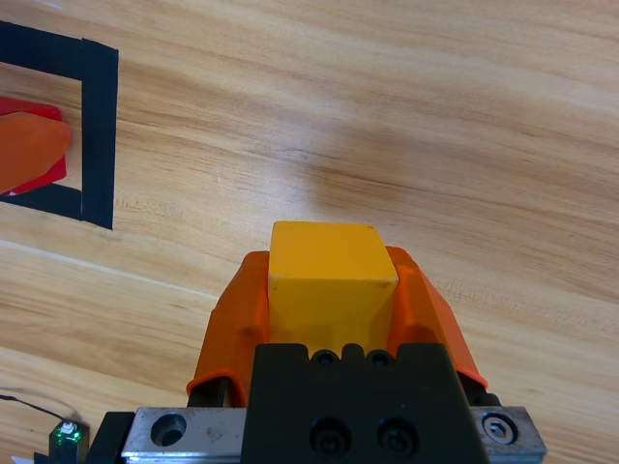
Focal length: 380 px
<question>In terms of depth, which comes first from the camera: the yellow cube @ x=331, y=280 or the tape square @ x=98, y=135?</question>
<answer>yellow cube</answer>
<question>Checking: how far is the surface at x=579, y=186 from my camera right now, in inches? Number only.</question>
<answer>7.6</answer>
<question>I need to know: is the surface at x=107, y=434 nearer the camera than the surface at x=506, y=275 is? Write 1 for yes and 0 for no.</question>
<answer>1</answer>
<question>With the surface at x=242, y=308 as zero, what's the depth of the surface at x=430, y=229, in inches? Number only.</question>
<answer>4.0</answer>
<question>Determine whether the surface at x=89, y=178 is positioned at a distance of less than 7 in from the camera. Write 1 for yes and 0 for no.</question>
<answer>0</answer>
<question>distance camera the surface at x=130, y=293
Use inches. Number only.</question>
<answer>9.8</answer>
